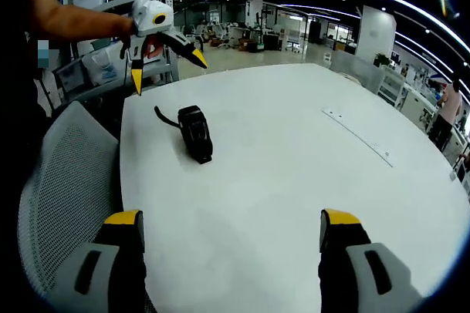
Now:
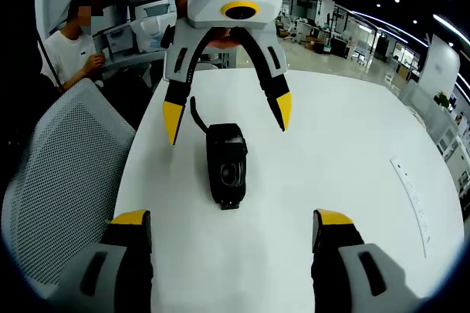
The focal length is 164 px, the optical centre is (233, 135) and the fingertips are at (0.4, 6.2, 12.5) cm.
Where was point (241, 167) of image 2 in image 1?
[205, 127]
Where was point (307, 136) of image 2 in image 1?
[250, 110]
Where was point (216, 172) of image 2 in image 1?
[188, 134]
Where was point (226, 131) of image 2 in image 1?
[192, 110]
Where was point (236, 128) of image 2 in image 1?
[196, 107]
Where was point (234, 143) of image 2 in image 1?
[196, 113]
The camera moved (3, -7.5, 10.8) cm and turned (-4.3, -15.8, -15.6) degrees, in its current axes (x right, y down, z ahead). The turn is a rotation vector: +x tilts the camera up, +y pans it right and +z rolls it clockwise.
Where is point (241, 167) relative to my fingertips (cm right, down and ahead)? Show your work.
Match in image 1: (205, 127)
Lens distortion: small
Corrected for the turn = (205, 127) rotated by (4.3, 15.8, 15.6) degrees = (255, 114)
Disparity in y = 114 - 167 = -53 px
Pixels from centre = 114 - 135 = -21 px
Depth = (focal length * move down - pixels from centre * move ahead) / disparity = (164 * (-7.5) - (-21) * 10.8) / (-53) = (-1230 - (-226.8)) / (-53) = -1003.2 / (-53) = 18.9 cm
Right of the camera = (x - centre x) * depth / focal length = (241 - 233) * 18.9 / 164 = 0.9 cm
Down from the camera = (y - centre y) * depth / focal length = (167 - 135) * 18.9 / 164 = 3.7 cm
Offset = (right, down, depth) - fingertips = (0.9, 3.7, 18.9) - (0.4, 6.2, 12.5) = (0.5, -2.5, 6.4) cm
Between the fingers? no
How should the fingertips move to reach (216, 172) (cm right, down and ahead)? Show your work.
Match in image 1: (188, 134)
Lens distortion: small
Corrected for the turn = (188, 134) rotated by (4.3, 15.8, 15.6) degrees = (237, 116)
Disparity in y = 116 - 172 = -56 px
Pixels from centre = 116 - 135 = -19 px
Depth = (focal length * move down - pixels from centre * move ahead) / disparity = (164 * (-7.5) - (-19) * 10.8) / (-56) = (-1230 - (-205.2)) / (-56) = -1024.8 / (-56) = 18.3 cm
Right of the camera = (x - centre x) * depth / focal length = (216 - 233) * 18.3 / 164 = -1.9 cm
Down from the camera = (y - centre y) * depth / focal length = (172 - 135) * 18.3 / 164 = 4.1 cm
Offset = (right, down, depth) - fingertips = (-1.9, 4.1, 18.3) - (0.4, 6.2, 12.5) = (-2.3, -2.1, 5.8) cm
Between the fingers? no
